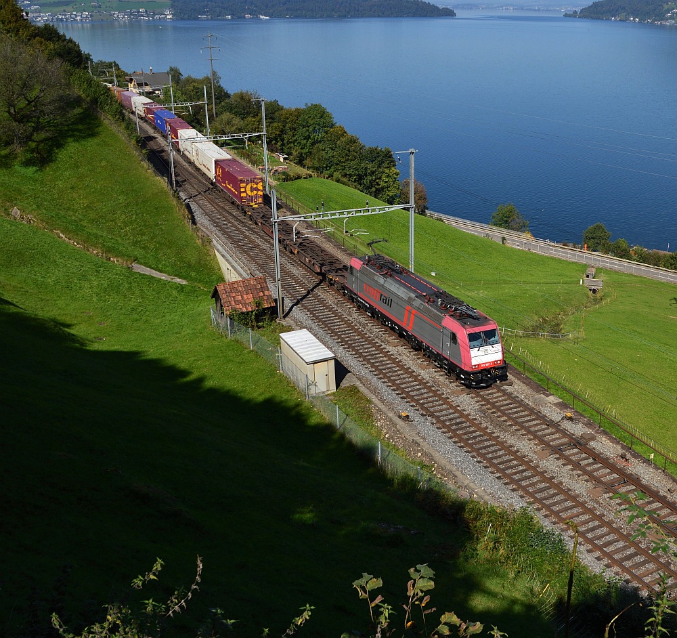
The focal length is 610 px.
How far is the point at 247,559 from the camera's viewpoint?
15898 mm

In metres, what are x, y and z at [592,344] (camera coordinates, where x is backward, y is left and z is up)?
(-43.09, -17.89, -1.79)

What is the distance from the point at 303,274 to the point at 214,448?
24.7 meters

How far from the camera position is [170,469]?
20688 millimetres

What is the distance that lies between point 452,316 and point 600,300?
2990 cm

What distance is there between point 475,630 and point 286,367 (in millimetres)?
25560

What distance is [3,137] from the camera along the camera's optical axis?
217 feet

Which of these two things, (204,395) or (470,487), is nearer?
(470,487)

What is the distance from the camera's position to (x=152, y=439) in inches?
890

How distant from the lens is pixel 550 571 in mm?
19391

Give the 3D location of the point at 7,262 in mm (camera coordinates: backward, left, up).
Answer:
(-44812, 24272, 4149)

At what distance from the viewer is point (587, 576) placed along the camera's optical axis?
20000 millimetres

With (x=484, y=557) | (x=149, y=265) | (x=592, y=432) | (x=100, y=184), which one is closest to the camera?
(x=484, y=557)

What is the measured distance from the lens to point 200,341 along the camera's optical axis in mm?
37438

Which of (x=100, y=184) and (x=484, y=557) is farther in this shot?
(x=100, y=184)

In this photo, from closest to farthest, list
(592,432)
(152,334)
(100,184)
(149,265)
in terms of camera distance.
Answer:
1. (592,432)
2. (152,334)
3. (149,265)
4. (100,184)

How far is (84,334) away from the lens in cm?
3800

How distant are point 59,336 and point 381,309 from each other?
1922 centimetres

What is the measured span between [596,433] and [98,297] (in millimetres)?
33244

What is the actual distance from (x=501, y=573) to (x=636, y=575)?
17.8 feet

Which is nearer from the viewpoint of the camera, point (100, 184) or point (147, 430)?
point (147, 430)

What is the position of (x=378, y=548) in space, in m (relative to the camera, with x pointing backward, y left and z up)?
(-18.70, -1.21, -7.02)

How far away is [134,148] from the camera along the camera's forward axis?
229 feet
